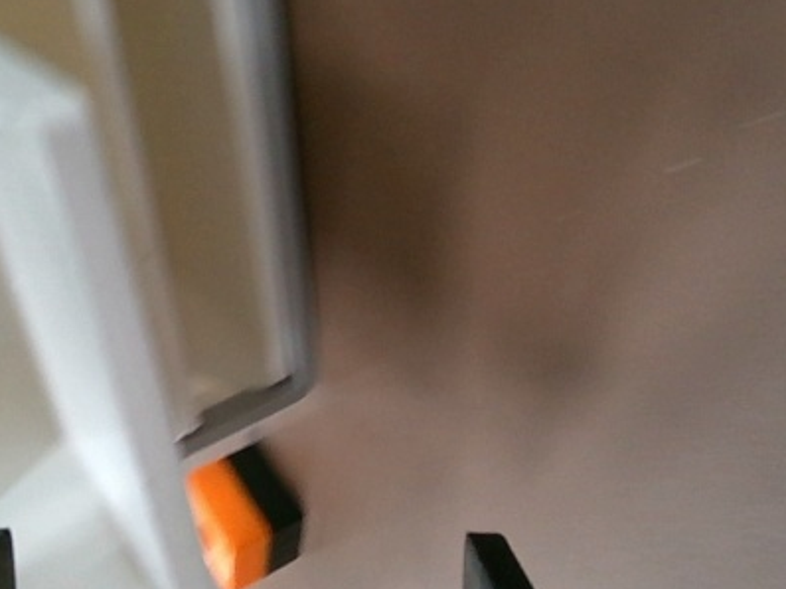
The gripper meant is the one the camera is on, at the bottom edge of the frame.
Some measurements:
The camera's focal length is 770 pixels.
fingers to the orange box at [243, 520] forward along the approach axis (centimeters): 39.2
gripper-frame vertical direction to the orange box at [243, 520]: down
